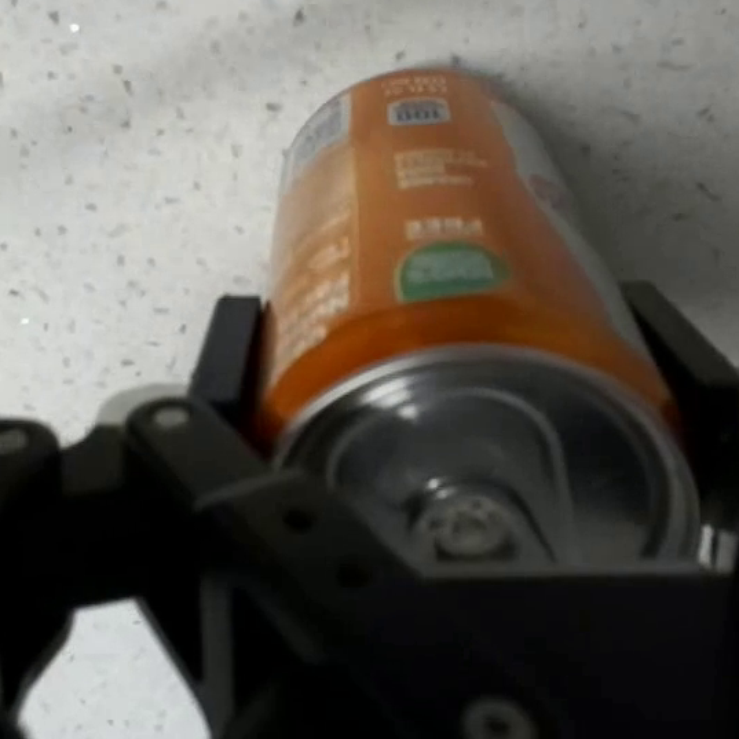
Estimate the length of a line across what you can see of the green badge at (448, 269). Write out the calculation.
Physical size ≈ 1.4 cm
Opposite edges: (397, 276), (503, 262)
Size in pixels = sqrt((503 - 397)^2 + (276 - 262)^2) = 107 px
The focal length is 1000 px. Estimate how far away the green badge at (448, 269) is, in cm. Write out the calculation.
Depth = focal length * physical size / size in pixels = 1000 * 1.4 / 107 = 13.1 cm
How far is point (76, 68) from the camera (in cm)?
21.6
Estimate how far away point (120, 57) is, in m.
0.214
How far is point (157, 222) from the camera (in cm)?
23.1
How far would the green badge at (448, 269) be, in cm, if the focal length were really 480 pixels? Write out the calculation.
Depth = focal length * physical size / size in pixels = 480 * 1.4 / 107 = 6.3 cm
